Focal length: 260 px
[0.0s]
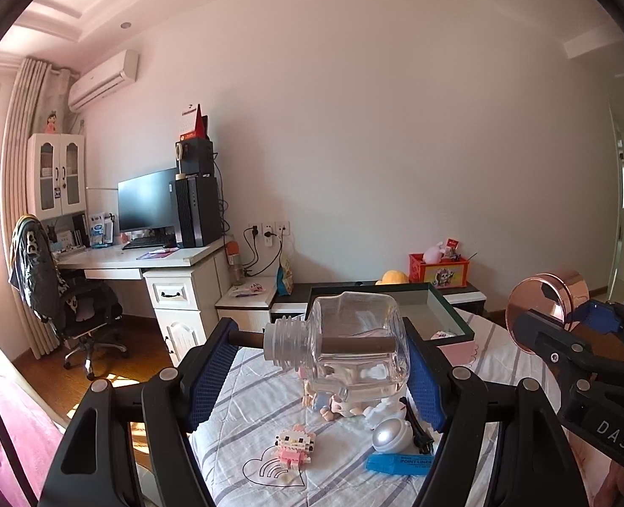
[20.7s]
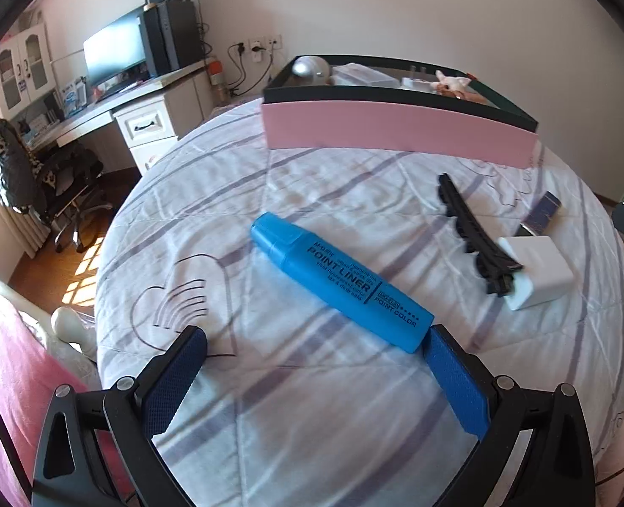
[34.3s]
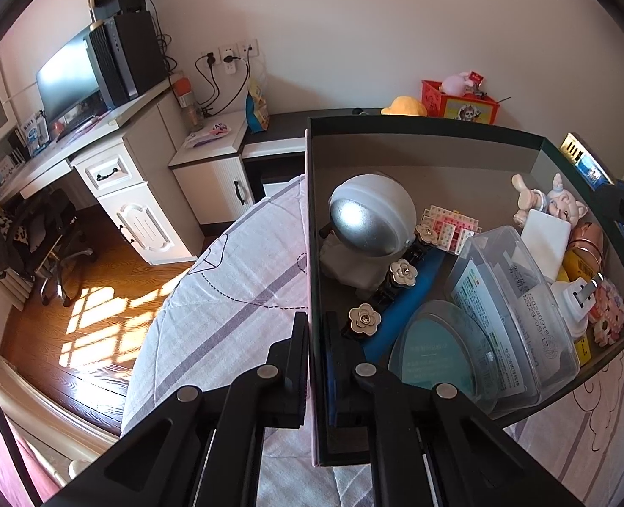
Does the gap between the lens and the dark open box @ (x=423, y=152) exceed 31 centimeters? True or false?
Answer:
False.
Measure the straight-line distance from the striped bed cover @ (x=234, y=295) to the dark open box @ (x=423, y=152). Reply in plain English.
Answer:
My estimate is 21.1 centimeters.
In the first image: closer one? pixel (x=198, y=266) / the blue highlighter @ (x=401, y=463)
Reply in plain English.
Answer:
The nearer one is the blue highlighter @ (x=401, y=463).
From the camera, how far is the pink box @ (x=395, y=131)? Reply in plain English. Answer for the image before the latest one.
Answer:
About 20.7 centimeters from the camera.
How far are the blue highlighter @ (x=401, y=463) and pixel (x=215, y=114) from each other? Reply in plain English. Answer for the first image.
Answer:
181.1 centimeters
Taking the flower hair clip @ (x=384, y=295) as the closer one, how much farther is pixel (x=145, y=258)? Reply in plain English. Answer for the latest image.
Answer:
That's about 95.0 centimeters.
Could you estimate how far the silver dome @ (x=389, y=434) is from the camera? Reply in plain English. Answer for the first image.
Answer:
22.0 centimeters or so.
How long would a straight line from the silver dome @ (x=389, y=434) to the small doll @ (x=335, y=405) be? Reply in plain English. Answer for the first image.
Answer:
I get 8.9 centimeters.
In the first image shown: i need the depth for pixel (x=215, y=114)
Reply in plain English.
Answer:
I'd say 143.0 centimeters.
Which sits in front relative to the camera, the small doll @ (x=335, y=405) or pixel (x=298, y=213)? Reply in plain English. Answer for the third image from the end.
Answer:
The small doll @ (x=335, y=405) is closer.
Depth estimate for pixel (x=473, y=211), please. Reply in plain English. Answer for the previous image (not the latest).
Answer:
Looks like 16.2 centimeters.
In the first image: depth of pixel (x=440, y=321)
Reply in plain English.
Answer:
Its depth is about 49.0 centimeters.
